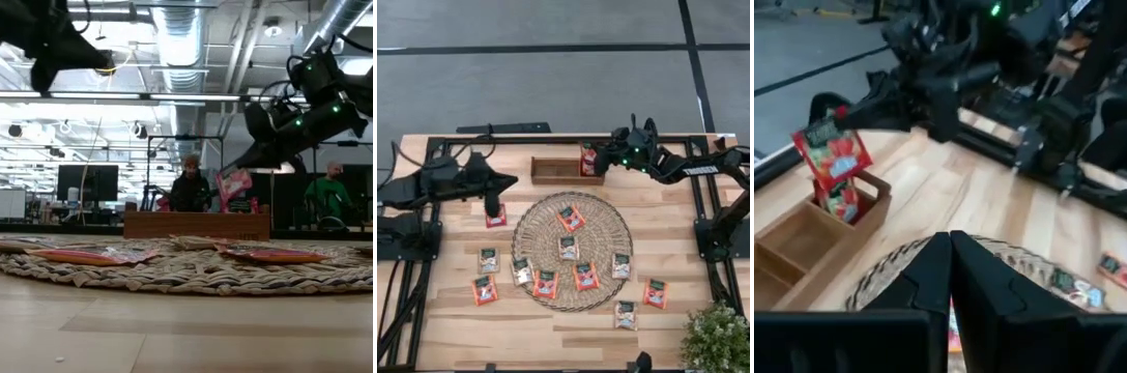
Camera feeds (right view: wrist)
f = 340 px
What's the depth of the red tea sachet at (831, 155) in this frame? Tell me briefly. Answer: Its depth is about 380 millimeters.
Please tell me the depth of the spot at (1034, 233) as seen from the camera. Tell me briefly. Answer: Somewhere near 556 millimeters.
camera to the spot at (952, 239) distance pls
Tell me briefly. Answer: About 99 millimeters.
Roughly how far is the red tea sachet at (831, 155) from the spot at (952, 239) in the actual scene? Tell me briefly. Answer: Roughly 314 millimeters in a straight line.
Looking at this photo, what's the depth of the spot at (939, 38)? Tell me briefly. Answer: The depth is 365 millimeters.
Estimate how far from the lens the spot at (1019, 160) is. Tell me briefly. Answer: That's 693 millimeters.
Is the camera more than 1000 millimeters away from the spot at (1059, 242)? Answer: No.
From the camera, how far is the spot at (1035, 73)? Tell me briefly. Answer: Approximately 431 millimeters.
